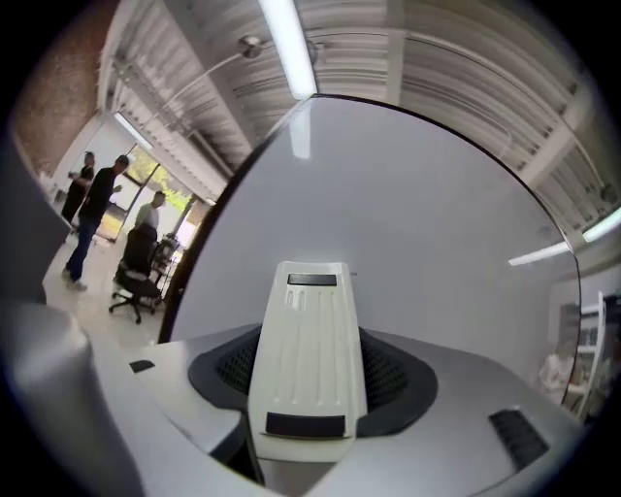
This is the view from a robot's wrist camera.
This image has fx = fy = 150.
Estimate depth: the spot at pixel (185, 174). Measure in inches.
124.4in.
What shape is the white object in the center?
Long and roughly rectangular
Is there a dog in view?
No, there is no dog in view.
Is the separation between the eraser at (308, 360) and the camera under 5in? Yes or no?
Yes.
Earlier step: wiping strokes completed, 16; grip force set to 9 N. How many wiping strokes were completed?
16 strokes
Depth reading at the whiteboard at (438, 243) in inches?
4.2in.
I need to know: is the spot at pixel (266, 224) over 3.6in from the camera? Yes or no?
Yes.
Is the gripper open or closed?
The gripper is closed around an object.
